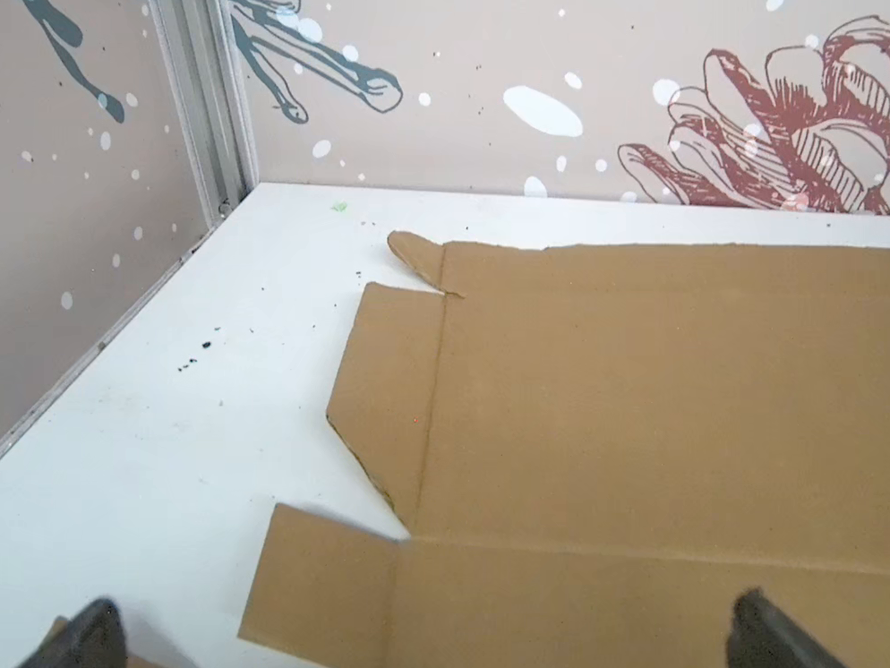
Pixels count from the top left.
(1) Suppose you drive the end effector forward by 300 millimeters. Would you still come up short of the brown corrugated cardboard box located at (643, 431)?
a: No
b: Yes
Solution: a
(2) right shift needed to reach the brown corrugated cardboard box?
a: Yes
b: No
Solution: a
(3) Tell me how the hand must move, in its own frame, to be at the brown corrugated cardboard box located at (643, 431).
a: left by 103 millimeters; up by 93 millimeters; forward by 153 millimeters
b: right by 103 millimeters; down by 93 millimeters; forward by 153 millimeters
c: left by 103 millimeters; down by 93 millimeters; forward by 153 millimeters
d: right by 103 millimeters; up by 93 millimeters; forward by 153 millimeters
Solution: b
